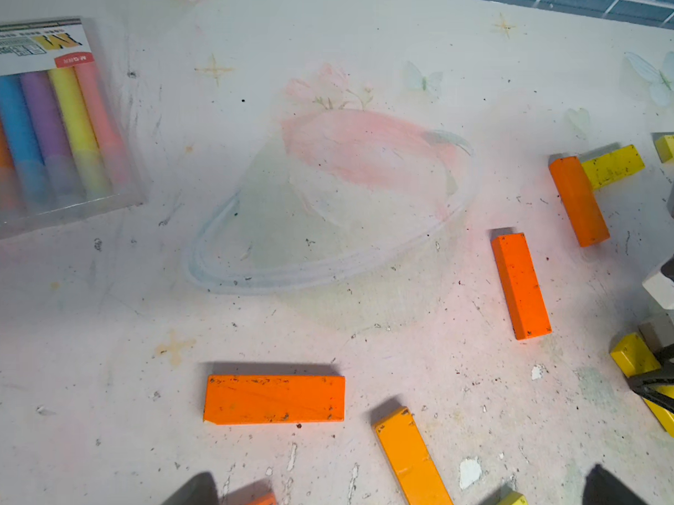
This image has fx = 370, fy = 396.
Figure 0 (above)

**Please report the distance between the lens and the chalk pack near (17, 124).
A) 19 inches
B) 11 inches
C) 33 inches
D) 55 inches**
B

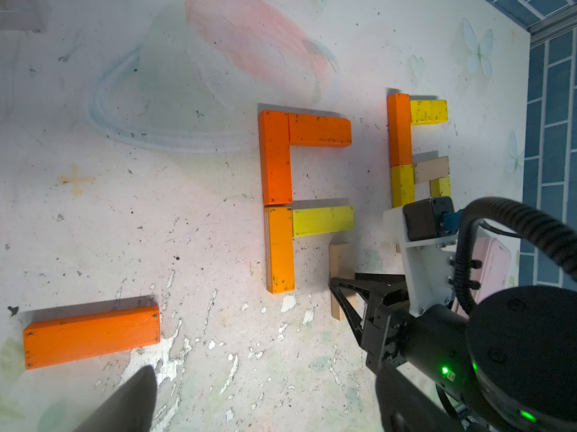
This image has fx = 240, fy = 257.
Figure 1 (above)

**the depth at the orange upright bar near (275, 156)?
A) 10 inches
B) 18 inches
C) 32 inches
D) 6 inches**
A

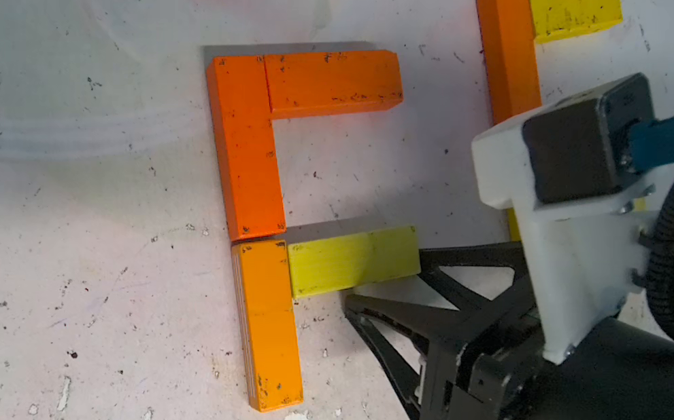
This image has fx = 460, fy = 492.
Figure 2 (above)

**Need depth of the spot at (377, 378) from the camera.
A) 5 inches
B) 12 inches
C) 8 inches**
B

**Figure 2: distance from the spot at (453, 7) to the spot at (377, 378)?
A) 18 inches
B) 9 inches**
B

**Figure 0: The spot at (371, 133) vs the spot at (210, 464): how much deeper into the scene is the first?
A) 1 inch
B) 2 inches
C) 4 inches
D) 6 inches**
C

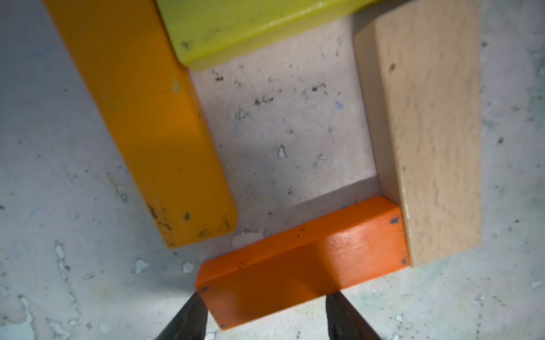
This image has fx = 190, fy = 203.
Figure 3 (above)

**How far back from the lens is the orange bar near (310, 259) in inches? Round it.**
3 inches

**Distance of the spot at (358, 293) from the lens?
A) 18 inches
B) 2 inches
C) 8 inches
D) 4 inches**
D

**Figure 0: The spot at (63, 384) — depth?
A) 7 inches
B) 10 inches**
B

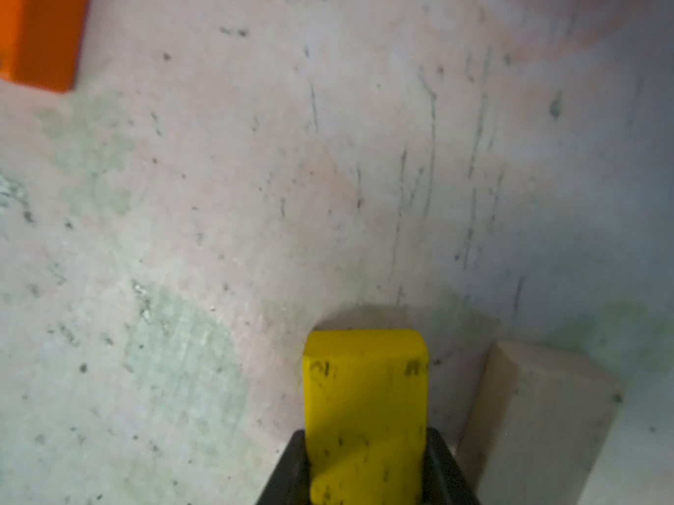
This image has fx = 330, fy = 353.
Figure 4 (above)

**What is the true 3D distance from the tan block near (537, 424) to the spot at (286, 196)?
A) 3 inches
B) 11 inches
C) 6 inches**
A

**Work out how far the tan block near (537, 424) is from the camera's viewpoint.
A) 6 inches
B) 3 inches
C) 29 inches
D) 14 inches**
B

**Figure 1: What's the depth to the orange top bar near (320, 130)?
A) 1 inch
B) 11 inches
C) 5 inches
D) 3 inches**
B

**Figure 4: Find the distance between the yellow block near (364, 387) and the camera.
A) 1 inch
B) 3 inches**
B

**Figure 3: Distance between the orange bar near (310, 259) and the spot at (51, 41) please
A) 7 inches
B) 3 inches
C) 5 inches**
C

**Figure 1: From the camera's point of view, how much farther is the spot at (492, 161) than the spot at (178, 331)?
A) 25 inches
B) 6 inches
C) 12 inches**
C

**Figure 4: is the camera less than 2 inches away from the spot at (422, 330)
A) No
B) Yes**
A

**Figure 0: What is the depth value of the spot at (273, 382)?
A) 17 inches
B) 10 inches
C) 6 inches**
B

